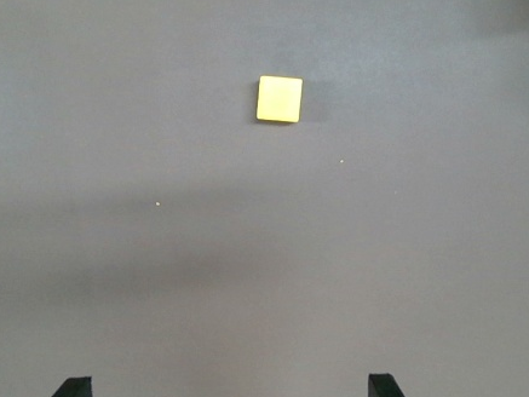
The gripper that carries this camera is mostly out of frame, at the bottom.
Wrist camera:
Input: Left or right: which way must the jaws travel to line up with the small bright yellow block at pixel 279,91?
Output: I'm going with right.
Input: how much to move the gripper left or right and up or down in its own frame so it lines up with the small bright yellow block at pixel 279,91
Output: It's 3.4 centimetres right and 15.6 centimetres up.
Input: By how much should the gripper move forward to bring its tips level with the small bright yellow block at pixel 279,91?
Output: 39.7 centimetres in the pointing direction.
